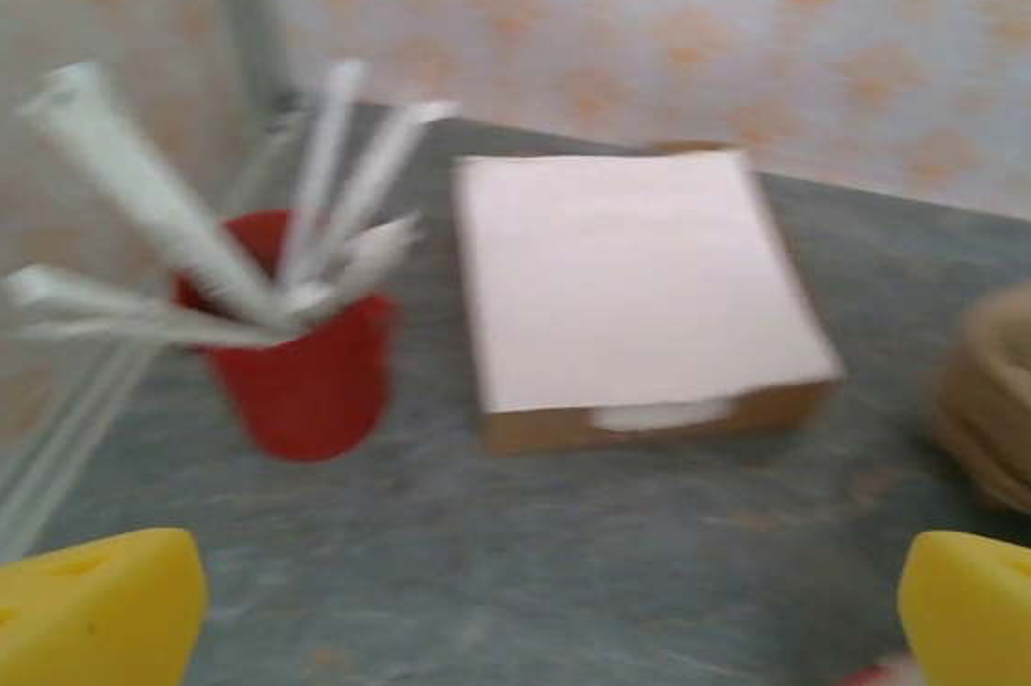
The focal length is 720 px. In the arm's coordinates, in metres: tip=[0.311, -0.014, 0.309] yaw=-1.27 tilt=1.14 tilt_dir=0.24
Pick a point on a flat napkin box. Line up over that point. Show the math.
Flat napkin box: pixel (631, 287)
Going straight down, the gripper lands: below the image
Offset right in the image ≈ 0.074 m
Offset up in the image ≈ 0.253 m
Image right, in the arm's axes = (cos(yaw), sin(yaw)) = (cos(-1.27), sin(-1.27)) = (0.296, -0.955)
Image up, in the arm's axes = (-sin(yaw), cos(yaw)) = (0.955, 0.296)
Move = offset right · image right + offset up · image up = 0.074 · (0.296, -0.955) + 0.253 · (0.955, 0.296) = (0.264, 0.004) m
New position = tip + move = (0.311, -0.014) + (0.264, 0.004) = (0.575, -0.010) m
Distance to move = √(0.264² + 0.004²) = 0.264 m
Lined up to begin with (within 0.02 m)? 0.264 ≥ 0.02, so no
